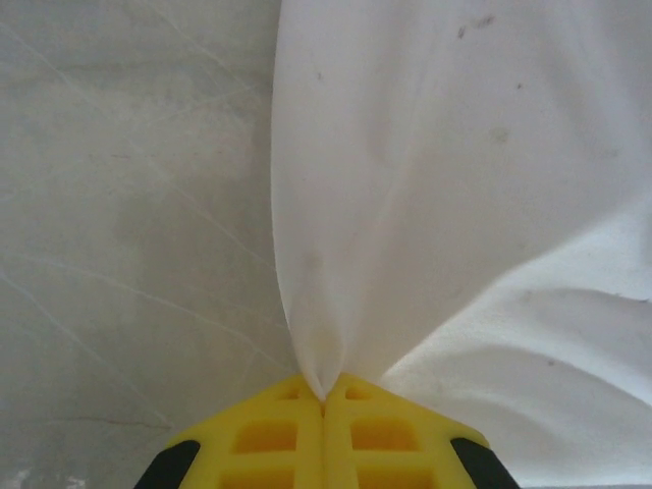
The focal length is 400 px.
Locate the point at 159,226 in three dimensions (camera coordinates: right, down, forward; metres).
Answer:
(-0.036, -0.004, 0.089)

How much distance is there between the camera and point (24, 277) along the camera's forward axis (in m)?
0.082

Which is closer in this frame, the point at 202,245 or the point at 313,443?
the point at 313,443

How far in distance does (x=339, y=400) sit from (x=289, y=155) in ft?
0.180

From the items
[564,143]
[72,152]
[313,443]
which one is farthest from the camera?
[564,143]

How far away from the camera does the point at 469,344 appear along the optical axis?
0.335 feet

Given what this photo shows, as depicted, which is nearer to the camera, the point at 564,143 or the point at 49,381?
the point at 49,381

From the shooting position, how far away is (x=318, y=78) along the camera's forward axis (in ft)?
0.305

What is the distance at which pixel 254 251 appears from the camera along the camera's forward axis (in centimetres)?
9.6

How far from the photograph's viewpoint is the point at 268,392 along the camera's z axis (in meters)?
0.080

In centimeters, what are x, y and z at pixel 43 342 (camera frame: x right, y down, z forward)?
(-5.9, 2.1, 8.4)

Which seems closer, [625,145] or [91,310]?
[91,310]

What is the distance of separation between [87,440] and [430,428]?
0.074m

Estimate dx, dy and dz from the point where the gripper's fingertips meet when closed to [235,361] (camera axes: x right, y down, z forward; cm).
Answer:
(-2.1, -0.8, 0.3)

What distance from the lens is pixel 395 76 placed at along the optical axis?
0.313 feet

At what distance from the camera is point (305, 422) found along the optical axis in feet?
0.226

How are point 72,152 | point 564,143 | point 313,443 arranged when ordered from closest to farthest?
1. point 313,443
2. point 72,152
3. point 564,143

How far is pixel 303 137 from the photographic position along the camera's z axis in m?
0.094

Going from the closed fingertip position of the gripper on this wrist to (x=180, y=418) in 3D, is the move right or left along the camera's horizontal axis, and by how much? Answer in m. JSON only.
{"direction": "left", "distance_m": 0.033}

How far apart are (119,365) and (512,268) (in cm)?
9.9

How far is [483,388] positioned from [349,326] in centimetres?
4.3

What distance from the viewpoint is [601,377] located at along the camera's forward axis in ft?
0.375

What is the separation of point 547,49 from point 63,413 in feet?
0.483

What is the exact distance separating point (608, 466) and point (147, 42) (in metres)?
0.166

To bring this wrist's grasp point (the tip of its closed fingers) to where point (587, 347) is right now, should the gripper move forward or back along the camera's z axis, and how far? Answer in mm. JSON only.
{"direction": "forward", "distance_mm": 20}

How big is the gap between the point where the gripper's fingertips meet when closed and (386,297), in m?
0.028

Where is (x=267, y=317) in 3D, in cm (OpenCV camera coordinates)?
(-1.3, 1.7, 9.8)
